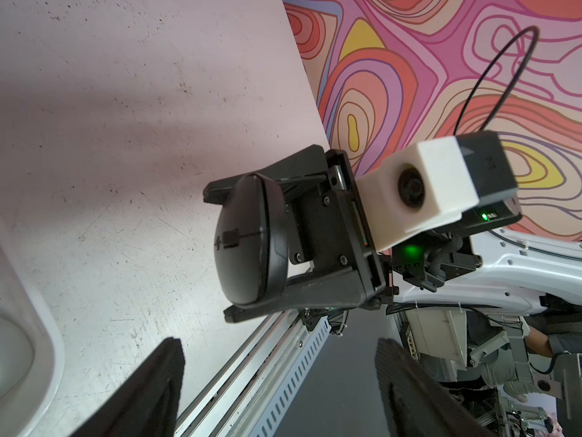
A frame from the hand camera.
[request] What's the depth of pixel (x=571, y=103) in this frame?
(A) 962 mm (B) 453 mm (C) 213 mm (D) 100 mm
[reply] B
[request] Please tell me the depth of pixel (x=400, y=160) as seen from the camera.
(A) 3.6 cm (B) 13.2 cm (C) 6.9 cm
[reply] B
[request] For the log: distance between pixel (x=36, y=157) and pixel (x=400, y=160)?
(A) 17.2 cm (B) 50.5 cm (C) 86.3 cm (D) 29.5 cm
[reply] D
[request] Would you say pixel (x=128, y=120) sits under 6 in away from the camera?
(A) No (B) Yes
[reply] A
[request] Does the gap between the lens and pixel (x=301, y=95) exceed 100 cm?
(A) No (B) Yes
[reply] A
